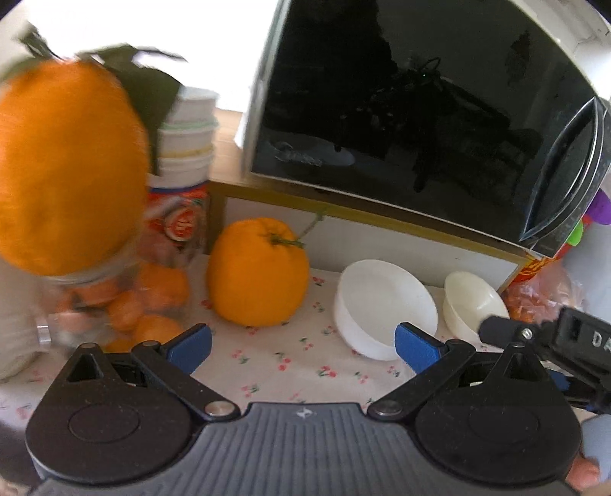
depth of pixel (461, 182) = 248mm
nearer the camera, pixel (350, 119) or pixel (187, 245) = pixel (350, 119)
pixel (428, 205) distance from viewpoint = 265mm
